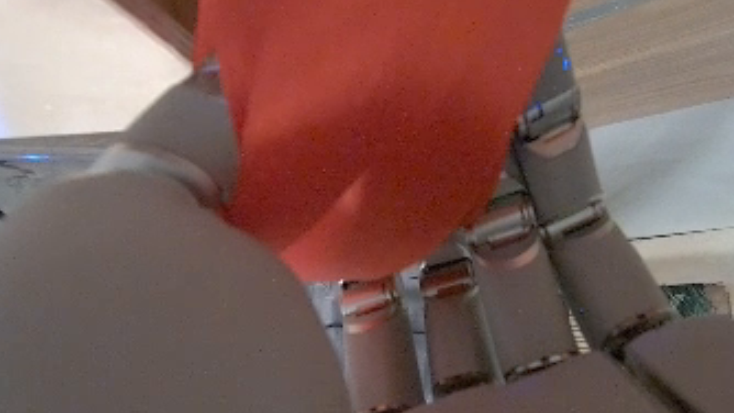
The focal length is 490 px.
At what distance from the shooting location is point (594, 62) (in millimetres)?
422

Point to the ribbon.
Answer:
(381, 29)

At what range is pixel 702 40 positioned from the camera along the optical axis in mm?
387

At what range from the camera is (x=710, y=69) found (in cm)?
43.7

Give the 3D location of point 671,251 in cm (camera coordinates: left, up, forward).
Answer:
(-34.0, -4.7, 52.8)

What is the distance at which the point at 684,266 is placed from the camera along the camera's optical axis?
0.518 m

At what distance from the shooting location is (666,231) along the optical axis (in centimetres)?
53.3

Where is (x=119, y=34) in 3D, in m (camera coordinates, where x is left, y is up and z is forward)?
(0.059, 0.037, 0.125)

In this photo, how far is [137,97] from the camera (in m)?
0.164

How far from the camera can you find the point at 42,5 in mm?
113

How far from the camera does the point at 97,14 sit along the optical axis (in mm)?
116
